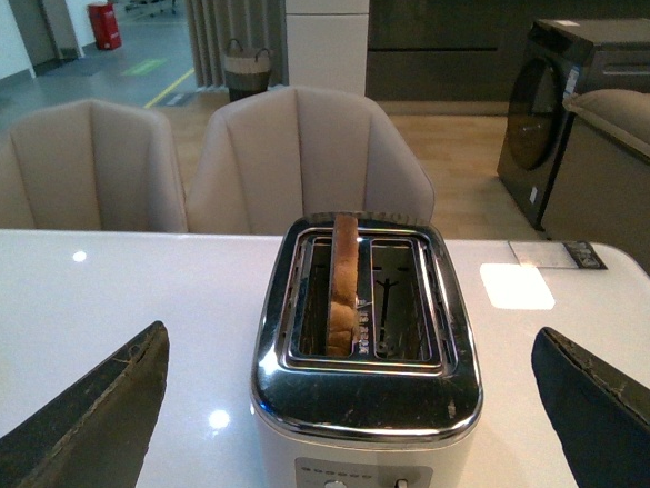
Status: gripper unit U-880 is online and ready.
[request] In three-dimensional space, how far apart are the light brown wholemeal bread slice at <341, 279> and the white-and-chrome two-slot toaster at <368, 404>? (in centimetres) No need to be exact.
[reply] 9 centimeters
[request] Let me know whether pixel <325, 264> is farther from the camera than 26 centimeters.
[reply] Yes
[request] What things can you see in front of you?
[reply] A toaster with a slice of bread on a white table, padded chairs, a black front-loading washing machine, a basket and a curtain.
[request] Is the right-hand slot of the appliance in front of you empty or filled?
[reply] Empty
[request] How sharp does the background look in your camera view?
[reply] Slightly soft and grainy
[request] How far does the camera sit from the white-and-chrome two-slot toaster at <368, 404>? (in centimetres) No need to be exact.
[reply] 27 centimeters
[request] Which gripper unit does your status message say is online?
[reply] U-880
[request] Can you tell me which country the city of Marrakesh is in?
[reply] Morocco
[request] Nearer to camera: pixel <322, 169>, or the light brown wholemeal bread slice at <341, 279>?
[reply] The light brown wholemeal bread slice at <341, 279>
